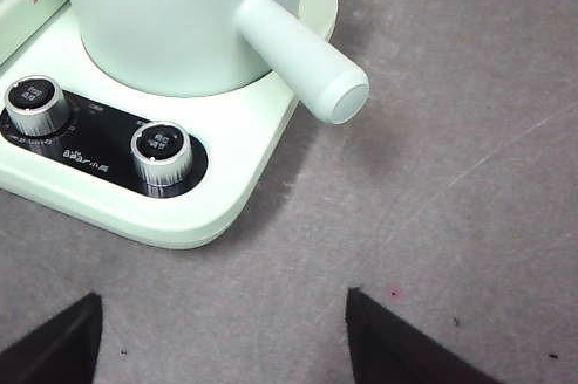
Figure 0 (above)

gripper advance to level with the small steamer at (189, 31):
203 mm
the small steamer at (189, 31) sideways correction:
left 19 mm
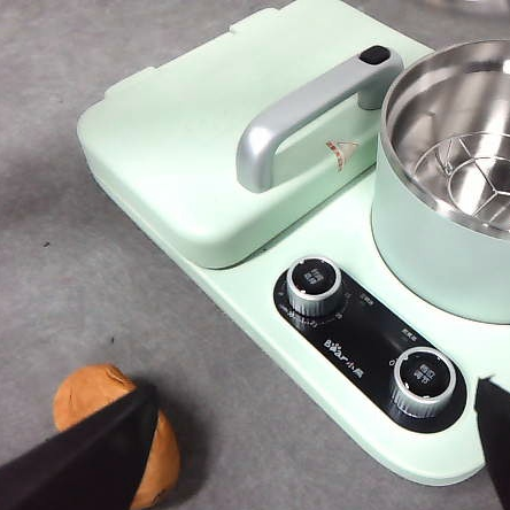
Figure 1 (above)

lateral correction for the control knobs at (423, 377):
right 57 mm
